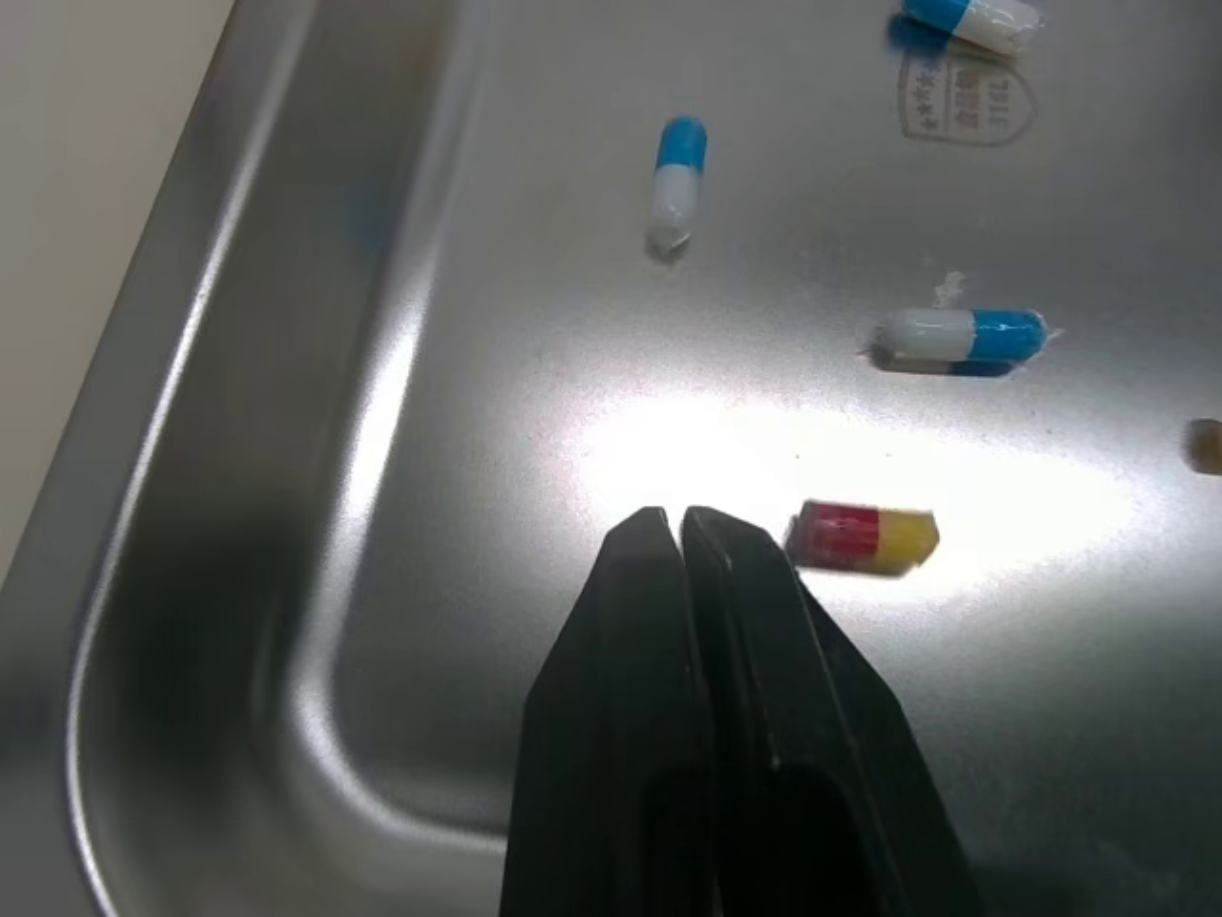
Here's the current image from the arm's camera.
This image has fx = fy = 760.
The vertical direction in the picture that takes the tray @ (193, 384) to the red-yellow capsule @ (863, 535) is down.
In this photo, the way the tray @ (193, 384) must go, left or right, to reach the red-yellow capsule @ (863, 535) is right.
